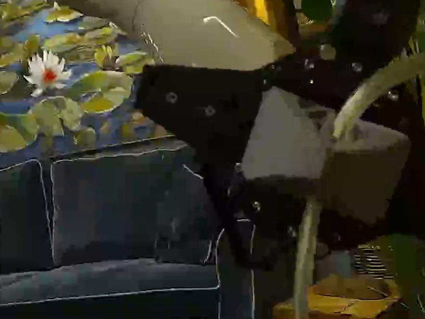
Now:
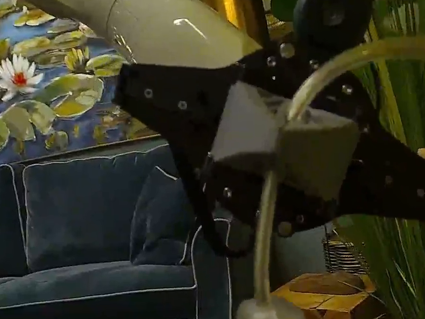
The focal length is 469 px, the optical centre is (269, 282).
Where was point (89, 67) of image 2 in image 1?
[118, 64]
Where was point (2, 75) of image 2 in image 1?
[32, 70]
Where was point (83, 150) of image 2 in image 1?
[111, 147]
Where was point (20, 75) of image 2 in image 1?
[49, 71]
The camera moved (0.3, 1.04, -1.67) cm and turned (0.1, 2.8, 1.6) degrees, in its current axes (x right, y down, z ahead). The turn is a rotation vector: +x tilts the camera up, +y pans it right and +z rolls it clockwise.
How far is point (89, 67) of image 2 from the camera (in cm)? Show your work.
Same point in image 1: (118, 64)
Lens distortion: too large to triangulate
Depth ~ 225.0 cm
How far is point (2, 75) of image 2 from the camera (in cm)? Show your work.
Same point in image 1: (32, 70)
Lens distortion: too large to triangulate
Depth ~ 229.3 cm
